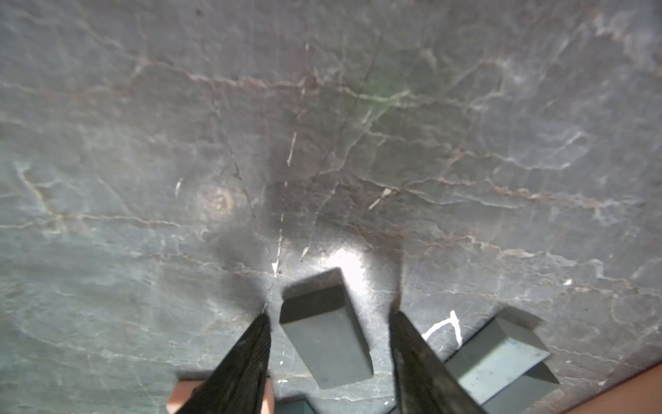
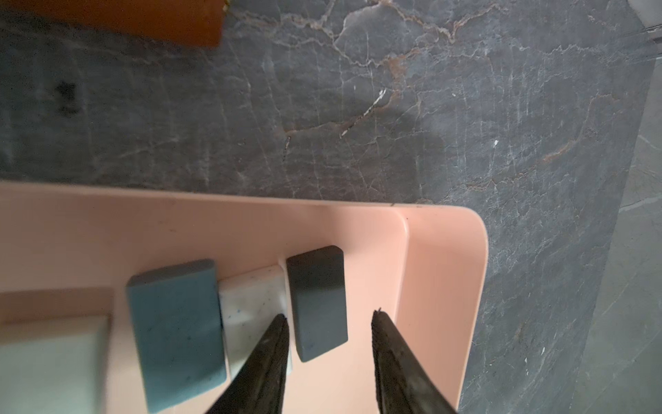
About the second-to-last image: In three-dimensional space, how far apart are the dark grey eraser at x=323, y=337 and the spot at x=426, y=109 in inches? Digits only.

3.1

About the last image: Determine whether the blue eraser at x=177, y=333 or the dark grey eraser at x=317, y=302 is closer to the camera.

blue eraser

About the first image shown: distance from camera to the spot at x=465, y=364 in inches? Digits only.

4.0

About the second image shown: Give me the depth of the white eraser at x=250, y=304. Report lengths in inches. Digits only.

3.3

